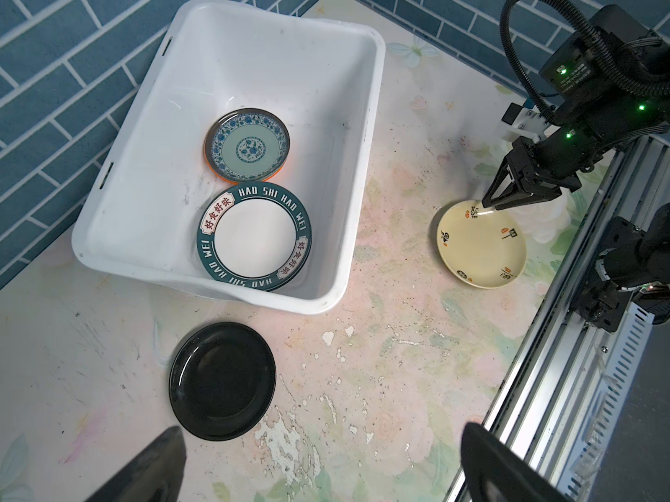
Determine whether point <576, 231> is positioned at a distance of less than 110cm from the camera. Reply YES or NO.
YES
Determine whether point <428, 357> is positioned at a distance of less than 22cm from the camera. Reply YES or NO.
NO
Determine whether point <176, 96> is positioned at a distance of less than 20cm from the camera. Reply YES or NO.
NO
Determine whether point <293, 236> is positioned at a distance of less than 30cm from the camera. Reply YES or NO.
NO
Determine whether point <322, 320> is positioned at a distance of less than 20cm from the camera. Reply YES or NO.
NO
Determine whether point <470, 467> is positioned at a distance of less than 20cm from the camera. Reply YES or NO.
YES
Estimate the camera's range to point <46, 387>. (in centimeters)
About 37.4cm.
